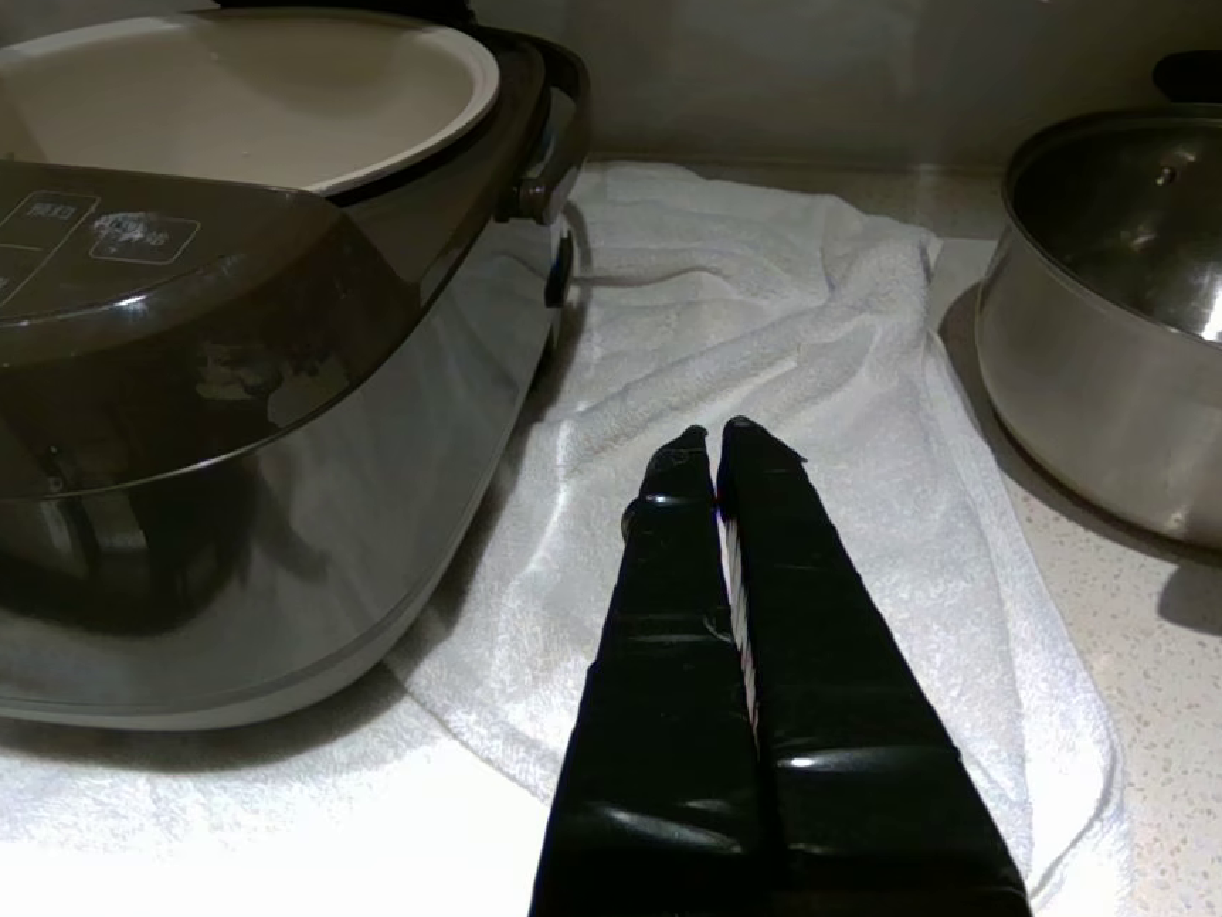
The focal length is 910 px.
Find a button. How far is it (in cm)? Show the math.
Location: (142, 238)
Edges: (98, 234), (189, 242)
Size in the image = √((189 − 98)² + (242 − 234)²) = 91 px
Physical size ≈ 2.3 cm
Depth = focal length × physical size ÷ size in the image = 910 × 2.3 ÷ 91 = 23.0 cm
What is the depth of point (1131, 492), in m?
0.405
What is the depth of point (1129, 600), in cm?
40.2
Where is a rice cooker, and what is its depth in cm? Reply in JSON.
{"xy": [135, 387], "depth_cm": 21.2}
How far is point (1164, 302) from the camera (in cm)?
49.6
